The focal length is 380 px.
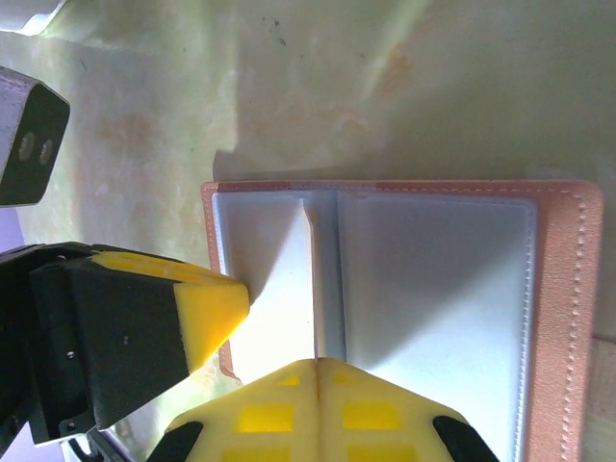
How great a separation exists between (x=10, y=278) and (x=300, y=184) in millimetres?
102

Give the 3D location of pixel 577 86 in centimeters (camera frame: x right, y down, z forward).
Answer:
(6.3, -3.4, 8.7)

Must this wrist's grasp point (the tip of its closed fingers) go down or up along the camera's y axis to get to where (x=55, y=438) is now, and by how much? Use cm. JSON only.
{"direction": "down", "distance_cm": 3.5}

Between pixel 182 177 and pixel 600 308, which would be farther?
pixel 182 177

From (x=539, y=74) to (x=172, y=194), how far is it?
0.611ft

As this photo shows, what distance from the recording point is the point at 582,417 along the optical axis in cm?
9.4

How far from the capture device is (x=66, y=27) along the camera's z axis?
0.857 feet

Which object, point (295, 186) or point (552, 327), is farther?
point (295, 186)

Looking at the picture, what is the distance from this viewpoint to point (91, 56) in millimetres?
247

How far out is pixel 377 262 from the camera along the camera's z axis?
12.2cm

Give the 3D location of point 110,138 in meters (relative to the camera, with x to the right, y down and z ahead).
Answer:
(-0.137, -0.064, 0.255)

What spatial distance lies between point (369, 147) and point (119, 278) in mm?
96

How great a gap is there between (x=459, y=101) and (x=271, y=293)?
10.3cm

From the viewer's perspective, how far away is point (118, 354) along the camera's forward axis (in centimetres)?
12.9

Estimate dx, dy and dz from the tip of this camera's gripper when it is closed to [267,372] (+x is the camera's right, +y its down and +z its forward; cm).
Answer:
(-2.3, 3.0, 8.5)

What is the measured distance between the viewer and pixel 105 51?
0.233 metres

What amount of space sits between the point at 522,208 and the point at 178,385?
0.853ft

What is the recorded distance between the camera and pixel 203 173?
0.192m

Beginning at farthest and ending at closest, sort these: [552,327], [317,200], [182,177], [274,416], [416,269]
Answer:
[182,177], [317,200], [416,269], [552,327], [274,416]

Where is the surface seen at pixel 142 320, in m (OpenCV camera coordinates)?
(-0.059, 0.031, 0.131)

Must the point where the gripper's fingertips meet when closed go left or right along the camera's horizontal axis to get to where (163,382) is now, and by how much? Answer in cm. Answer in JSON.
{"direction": "left", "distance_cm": 5.5}

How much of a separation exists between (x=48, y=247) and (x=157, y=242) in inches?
3.78

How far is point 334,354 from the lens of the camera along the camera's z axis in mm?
138

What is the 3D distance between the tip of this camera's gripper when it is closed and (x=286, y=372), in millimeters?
14

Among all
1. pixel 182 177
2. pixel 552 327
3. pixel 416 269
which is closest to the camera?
pixel 552 327

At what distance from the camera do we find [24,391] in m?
0.122

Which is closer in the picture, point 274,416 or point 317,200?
point 274,416
